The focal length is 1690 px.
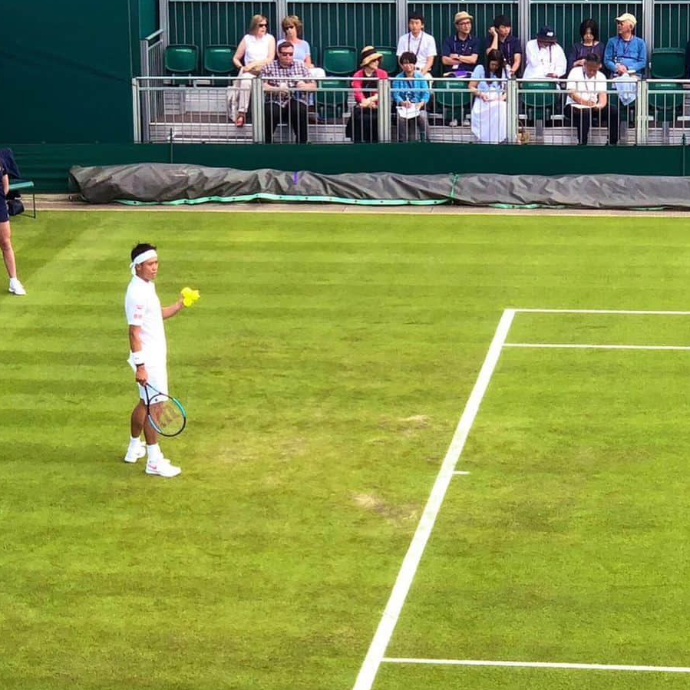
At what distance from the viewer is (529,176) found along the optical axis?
2635cm

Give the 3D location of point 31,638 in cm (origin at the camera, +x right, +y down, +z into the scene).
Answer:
(-219, 205, 1178)

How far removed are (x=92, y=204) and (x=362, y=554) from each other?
14508 mm

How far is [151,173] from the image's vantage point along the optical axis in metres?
26.6

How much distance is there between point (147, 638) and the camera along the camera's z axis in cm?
1177

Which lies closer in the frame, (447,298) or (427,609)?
(427,609)

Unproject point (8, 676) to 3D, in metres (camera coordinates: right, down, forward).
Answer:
(-2.24, 2.20, 11.20)

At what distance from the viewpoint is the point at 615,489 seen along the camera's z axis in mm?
14648

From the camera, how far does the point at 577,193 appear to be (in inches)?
1024

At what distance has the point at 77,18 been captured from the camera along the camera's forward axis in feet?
91.2

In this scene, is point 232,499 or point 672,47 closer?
point 232,499

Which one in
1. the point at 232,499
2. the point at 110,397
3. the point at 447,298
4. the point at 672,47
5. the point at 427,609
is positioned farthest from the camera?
the point at 672,47

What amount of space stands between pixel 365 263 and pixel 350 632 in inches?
447

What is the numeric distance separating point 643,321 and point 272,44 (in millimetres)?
11457

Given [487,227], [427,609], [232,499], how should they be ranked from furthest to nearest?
[487,227] → [232,499] → [427,609]

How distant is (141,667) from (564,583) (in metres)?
3.31

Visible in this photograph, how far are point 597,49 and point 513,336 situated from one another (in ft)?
33.1

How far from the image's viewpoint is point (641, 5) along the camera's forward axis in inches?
1182

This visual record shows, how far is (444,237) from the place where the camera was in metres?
24.2

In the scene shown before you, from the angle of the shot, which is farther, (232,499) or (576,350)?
(576,350)

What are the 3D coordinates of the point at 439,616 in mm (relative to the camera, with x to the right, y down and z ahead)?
(677, 1948, 12083)

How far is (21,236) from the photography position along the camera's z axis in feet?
80.4

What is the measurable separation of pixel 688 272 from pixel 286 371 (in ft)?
21.7
